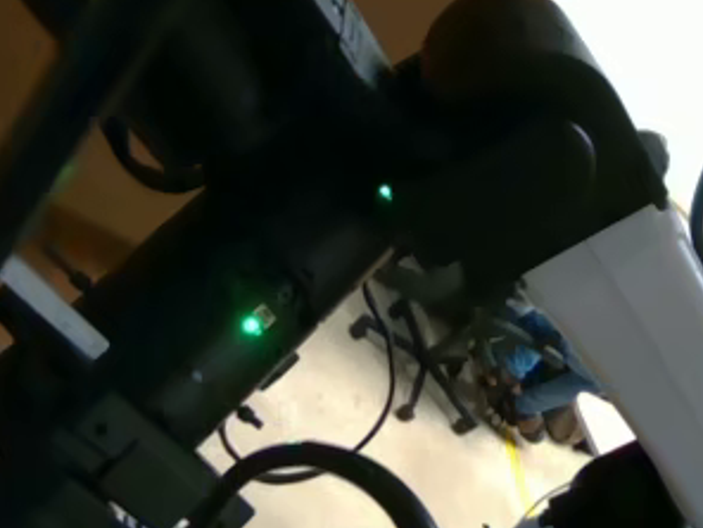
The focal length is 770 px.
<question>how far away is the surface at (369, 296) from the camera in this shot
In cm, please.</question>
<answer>292.2 centimeters</answer>
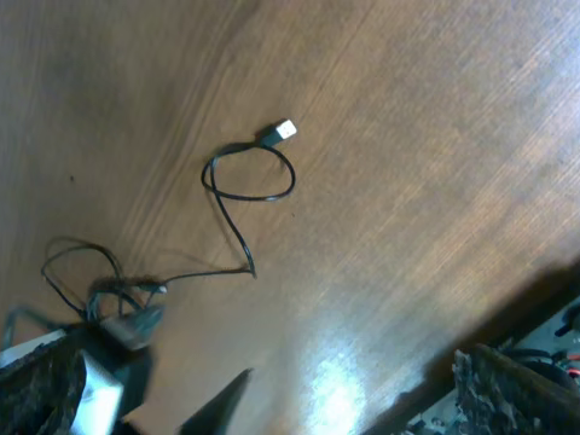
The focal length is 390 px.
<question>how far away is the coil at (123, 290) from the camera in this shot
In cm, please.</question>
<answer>46.0 centimeters</answer>
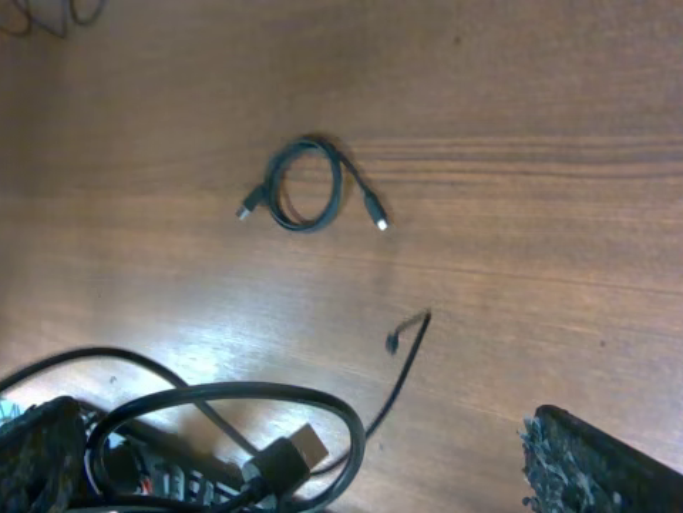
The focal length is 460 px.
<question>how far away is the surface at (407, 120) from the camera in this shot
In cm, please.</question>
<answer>39.0 centimeters</answer>
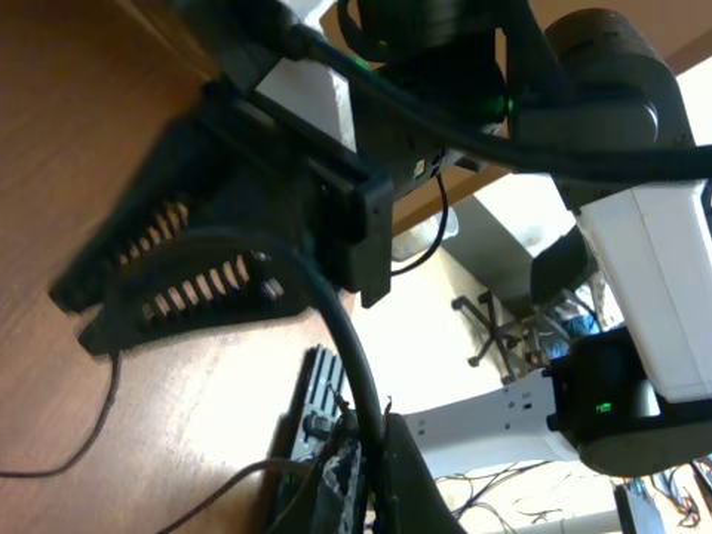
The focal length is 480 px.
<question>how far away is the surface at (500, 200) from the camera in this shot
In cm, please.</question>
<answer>290.8 centimeters</answer>
